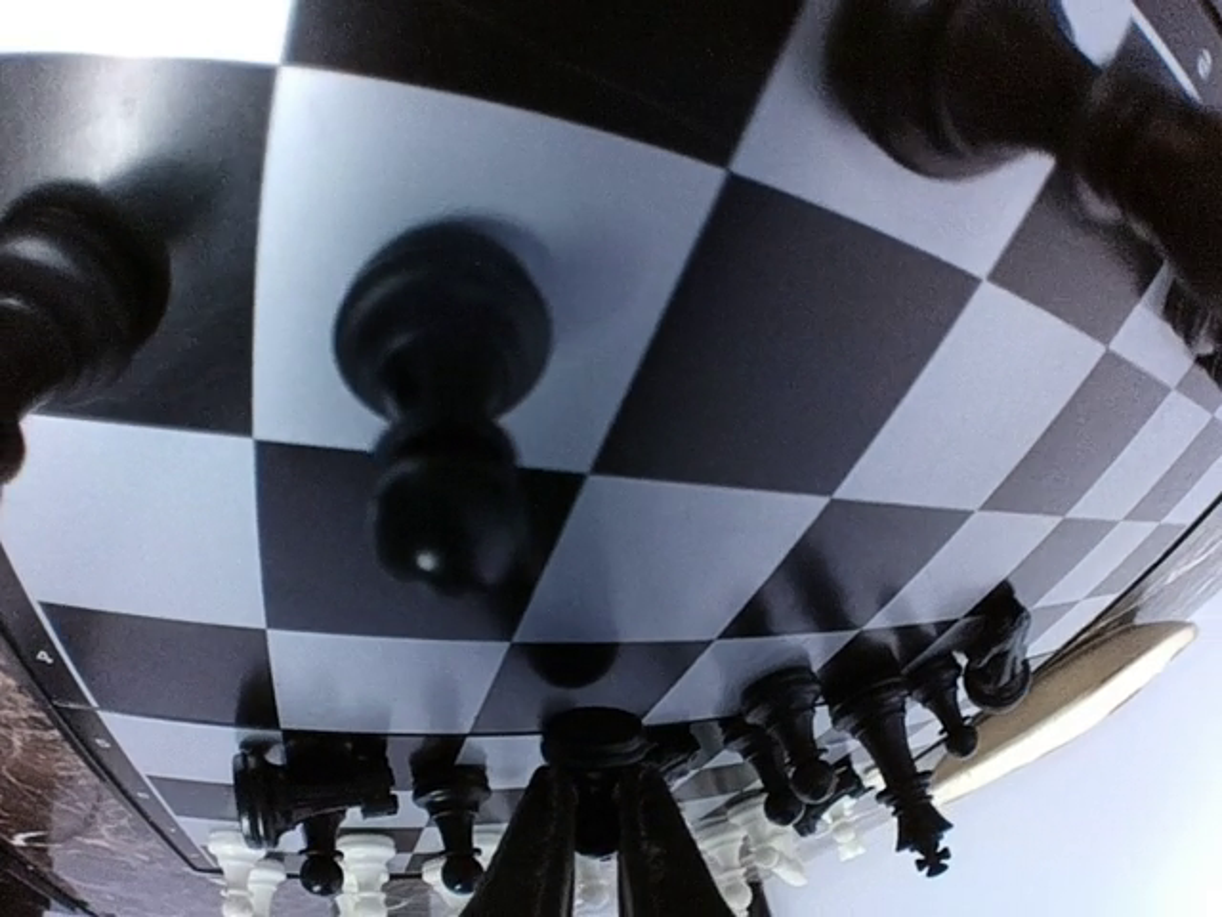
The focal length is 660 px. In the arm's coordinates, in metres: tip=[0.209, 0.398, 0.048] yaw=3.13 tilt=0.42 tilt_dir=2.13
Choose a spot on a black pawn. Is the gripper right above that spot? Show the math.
Black pawn: pixel (778, 702)
Spot straight below the gripper: (595, 792)
Error right in the image ~ 0.036 m
Error up in the image ~ -0.006 m (as if seen from straight overhead; perspective puts the point's pixel above the landing spot)
Image right, in the arm's axes = (cos(yaw), sin(yaw)) = (cos(3.13), sin(3.13)) = (-1.000, 0.012)
Image up, in the arm's axes = (-sin(yaw), cos(yaw)) = (-0.012, -1.000)
Move = error right * image right + error up * image up = 0.036 * (-1.000, 0.012) + (-0.006) * (-0.012, -1.000) = (-0.036, 0.006) m
Goal = tip + move = (0.209, 0.398) + (-0.036, 0.006) = (0.173, 0.404) m
Distance to move = sqrt((-0.036)**2 + 0.006**2) = 0.036 m
Lined up (within 0.02 m)? 0.036 >= 0.02, so no
